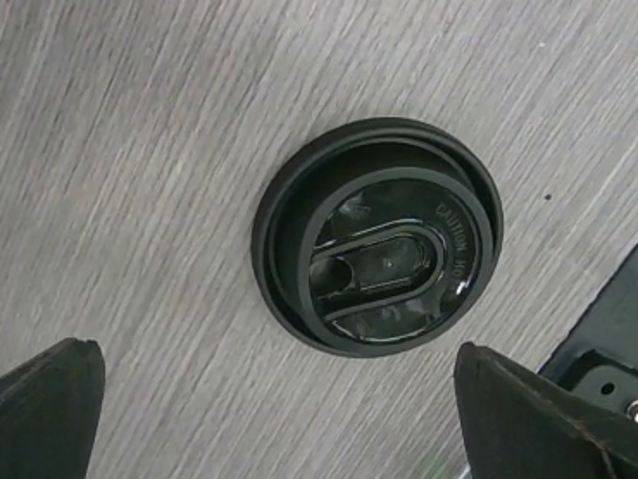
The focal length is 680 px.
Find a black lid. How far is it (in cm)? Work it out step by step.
Pixel: (378, 226)
Opposite edges: (285, 326), (463, 149)
Span in pixels = √((463 - 285)² + (326 - 149)²) = 251 px
Actual span ≈ 8.5 cm
Distance from the camera = focal length × actual span / span in pixels = 680 × 8.5 / 251 = 23.0 cm
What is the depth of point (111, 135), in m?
0.210
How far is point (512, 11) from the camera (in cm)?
21.2
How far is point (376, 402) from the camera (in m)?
0.276
